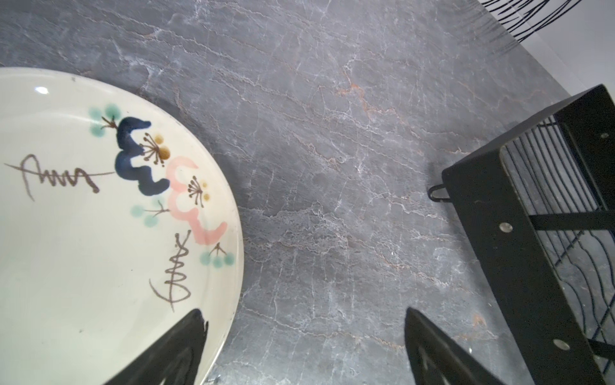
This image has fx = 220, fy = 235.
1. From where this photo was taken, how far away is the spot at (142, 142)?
0.138m
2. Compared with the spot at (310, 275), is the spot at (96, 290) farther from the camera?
No
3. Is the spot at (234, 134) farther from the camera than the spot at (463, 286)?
No
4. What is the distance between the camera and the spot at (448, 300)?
0.213m
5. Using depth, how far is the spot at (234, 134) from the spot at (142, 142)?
0.060m
